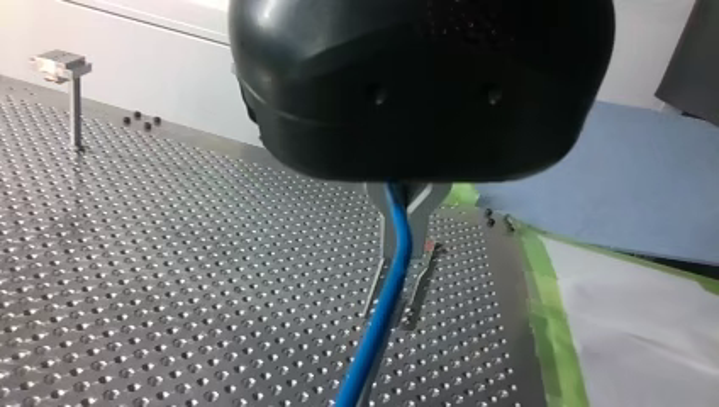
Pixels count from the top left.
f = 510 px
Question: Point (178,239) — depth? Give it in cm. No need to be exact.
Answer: 51 cm.

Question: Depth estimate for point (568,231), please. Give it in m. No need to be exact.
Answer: I'd estimate 0.79 m.

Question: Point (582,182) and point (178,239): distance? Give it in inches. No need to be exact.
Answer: It's about 27 in.

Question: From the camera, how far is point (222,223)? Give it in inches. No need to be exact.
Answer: Estimated at 22 in.

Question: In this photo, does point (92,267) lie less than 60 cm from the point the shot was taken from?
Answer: Yes

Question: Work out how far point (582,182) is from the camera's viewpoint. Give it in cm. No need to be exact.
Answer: Roughly 89 cm from the viewpoint.

